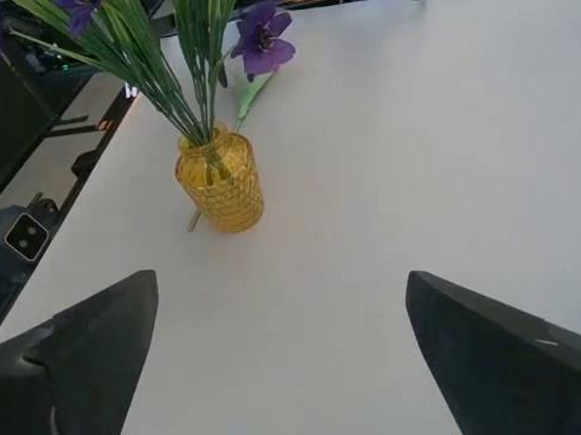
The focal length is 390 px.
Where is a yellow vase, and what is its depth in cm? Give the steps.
Pixel: (216, 170)
Opposite edges: (189, 194), (254, 164)
Apparent size = sqrt((254 - 189)**2 + (194 - 164)**2) = 72 px
Actual size ~ 6.4 cm
Distance = focal length * actual size / apparent size = 390 * 6.4 / 72 = 34.7 cm
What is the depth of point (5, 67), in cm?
225.5
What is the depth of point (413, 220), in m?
0.340
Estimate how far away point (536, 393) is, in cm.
6.5
